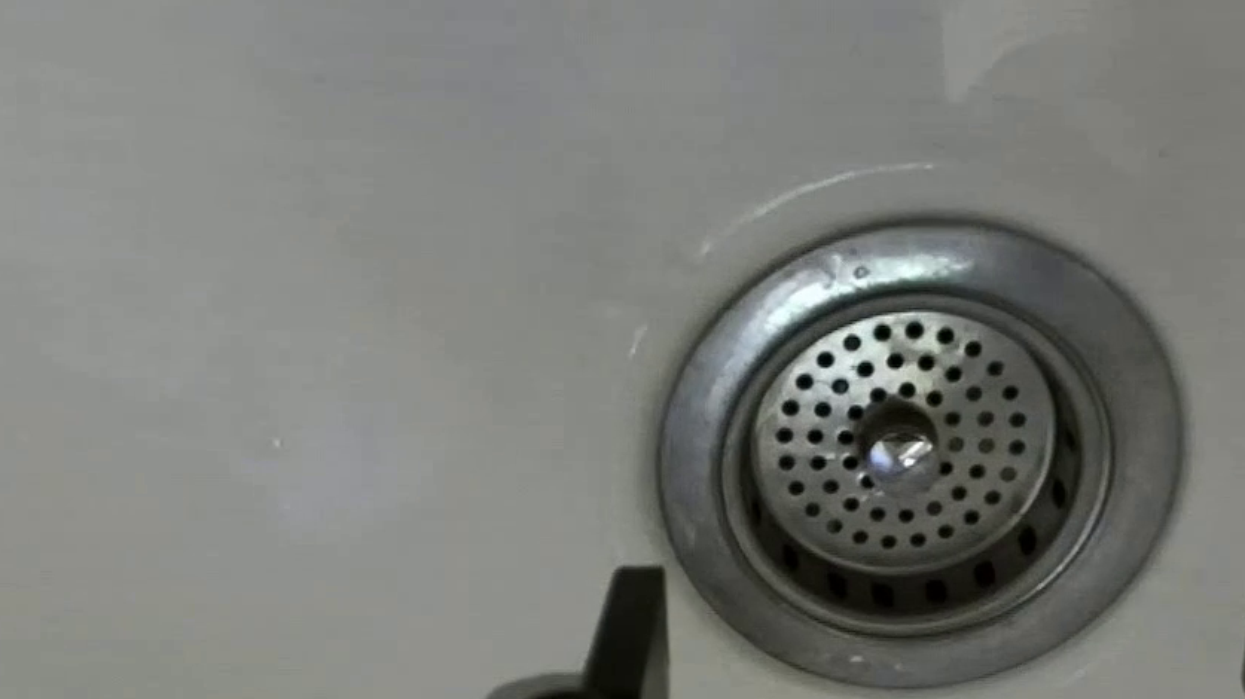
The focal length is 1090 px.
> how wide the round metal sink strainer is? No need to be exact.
Width-wise, the round metal sink strainer comes in at 11 cm.
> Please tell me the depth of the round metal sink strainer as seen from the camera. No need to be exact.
The estimated depth of the round metal sink strainer from the camera is 23 cm.
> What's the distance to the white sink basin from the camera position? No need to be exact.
From where the picture was taken, the white sink basin is about 21 cm away.
